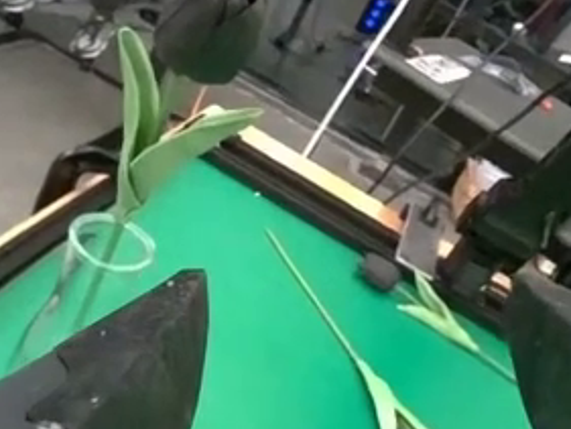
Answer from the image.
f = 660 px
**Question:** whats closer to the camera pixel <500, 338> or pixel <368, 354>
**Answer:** pixel <368, 354>

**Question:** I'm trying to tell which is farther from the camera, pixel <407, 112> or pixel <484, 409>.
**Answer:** pixel <407, 112>

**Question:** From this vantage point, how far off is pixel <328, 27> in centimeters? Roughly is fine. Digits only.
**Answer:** 371

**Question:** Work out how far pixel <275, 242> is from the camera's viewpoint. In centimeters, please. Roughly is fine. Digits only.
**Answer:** 71

